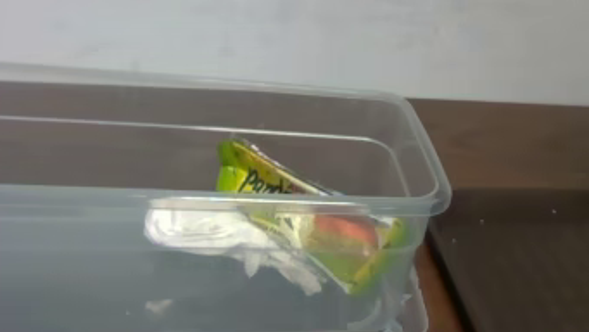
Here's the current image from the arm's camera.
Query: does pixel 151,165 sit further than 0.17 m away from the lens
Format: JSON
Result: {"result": true}
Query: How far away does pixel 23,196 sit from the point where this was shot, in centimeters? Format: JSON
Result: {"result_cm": 24.7}
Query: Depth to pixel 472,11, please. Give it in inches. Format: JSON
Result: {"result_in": 23.1}
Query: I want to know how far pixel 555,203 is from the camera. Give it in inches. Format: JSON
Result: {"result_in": 17.4}
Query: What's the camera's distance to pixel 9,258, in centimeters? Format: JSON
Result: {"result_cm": 27.0}
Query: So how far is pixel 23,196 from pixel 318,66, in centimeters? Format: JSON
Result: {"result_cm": 40.0}
